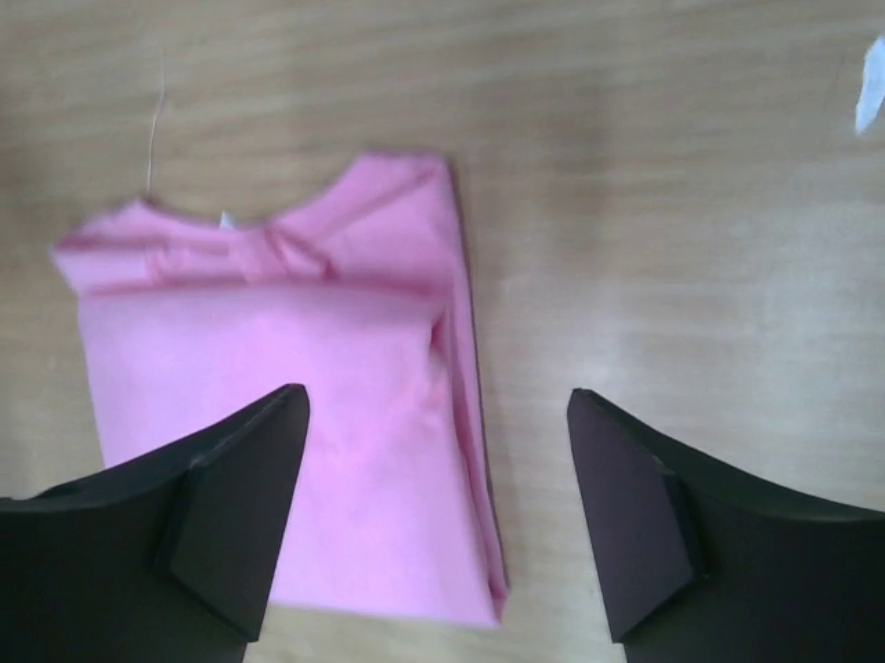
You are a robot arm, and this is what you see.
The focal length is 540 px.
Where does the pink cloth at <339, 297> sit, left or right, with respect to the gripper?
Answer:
left
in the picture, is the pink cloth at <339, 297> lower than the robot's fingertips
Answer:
no
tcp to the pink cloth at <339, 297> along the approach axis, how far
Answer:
10.0 cm
